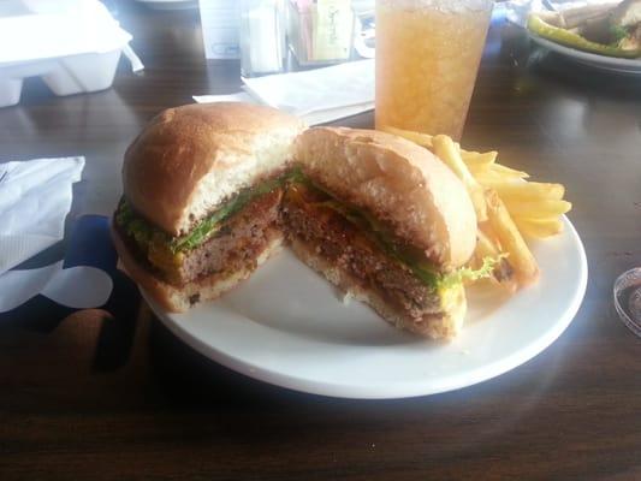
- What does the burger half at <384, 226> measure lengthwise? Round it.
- Around 13 centimetres.
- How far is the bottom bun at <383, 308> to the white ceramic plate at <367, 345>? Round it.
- Around 4 centimetres.
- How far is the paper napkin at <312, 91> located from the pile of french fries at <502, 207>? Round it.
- Around 23 centimetres.
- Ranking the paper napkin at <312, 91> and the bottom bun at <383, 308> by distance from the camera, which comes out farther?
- The paper napkin.
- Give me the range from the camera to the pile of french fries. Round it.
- Around 40 centimetres.
